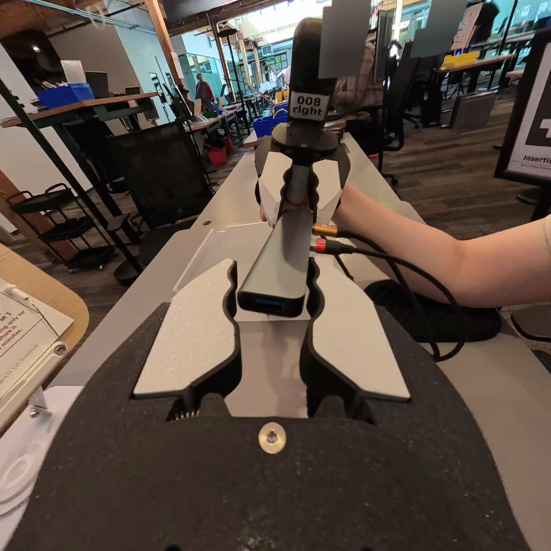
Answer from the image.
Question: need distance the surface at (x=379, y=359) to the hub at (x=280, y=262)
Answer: 6.3 cm

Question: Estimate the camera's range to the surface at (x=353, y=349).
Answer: 7.4 cm

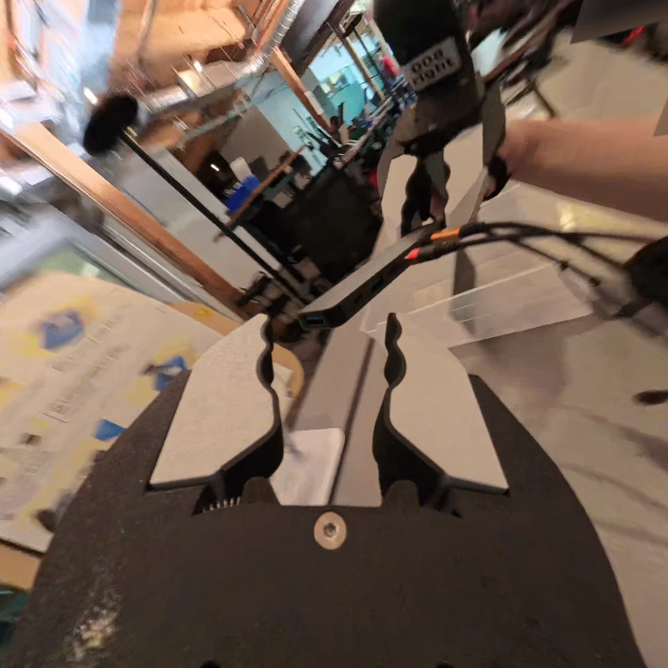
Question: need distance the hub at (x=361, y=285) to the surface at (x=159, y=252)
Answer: 322.3 cm

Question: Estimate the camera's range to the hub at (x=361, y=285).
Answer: 13.9 cm

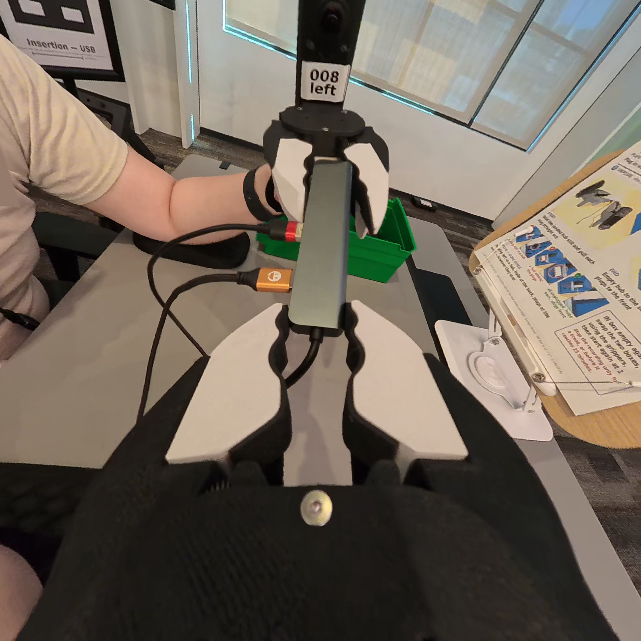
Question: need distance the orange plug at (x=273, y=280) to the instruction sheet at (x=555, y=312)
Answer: 37.3 cm

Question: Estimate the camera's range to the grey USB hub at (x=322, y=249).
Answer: 14.9 cm

